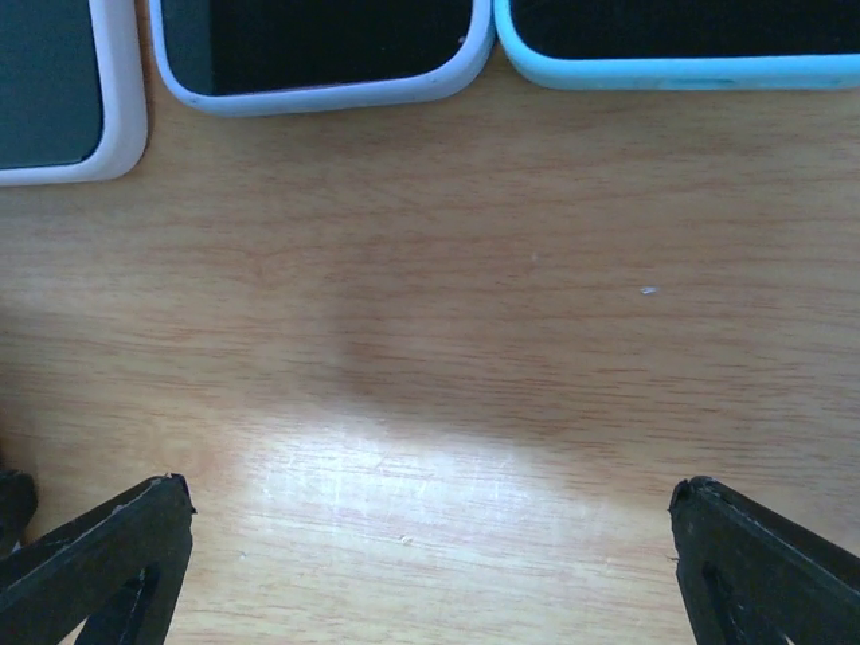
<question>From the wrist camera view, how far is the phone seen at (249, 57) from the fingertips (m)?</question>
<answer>about 0.098 m</answer>
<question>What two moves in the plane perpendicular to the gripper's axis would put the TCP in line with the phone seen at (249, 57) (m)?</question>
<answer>left: 0.038 m / up: 0.073 m</answer>
